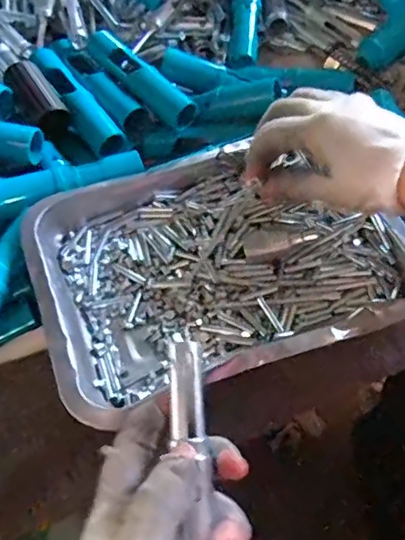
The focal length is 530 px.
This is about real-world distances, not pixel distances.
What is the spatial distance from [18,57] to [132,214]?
217 mm

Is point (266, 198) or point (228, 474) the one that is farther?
point (266, 198)

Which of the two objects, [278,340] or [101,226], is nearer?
[278,340]

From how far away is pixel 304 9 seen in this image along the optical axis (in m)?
0.57

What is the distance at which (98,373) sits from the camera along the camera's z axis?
34.6 centimetres

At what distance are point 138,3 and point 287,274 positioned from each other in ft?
1.14

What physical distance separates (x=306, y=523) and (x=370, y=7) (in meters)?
0.72

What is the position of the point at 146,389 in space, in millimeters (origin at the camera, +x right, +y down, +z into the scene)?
(-35, 76, 340)

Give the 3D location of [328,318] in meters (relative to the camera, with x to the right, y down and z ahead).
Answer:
(0.085, 0.033, 0.357)

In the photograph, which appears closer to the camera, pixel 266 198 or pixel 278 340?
pixel 278 340

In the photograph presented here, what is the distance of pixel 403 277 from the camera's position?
371 millimetres

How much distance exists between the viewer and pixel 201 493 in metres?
0.26

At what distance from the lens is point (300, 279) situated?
378mm

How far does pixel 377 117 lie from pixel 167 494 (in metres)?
0.25

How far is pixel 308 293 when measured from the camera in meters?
0.37

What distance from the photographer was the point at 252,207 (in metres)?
0.40

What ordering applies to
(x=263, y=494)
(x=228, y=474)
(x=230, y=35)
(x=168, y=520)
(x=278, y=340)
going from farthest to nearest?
1. (x=263, y=494)
2. (x=230, y=35)
3. (x=278, y=340)
4. (x=228, y=474)
5. (x=168, y=520)

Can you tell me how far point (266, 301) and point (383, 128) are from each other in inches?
5.36

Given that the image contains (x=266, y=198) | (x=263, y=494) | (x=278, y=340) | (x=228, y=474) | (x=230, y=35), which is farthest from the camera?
(x=263, y=494)

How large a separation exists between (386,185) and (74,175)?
0.809 feet

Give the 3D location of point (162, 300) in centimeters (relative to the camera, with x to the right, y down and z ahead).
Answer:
(-2.8, 2.1, 37.4)

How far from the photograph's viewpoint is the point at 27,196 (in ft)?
1.39

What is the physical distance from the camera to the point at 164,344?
358 mm
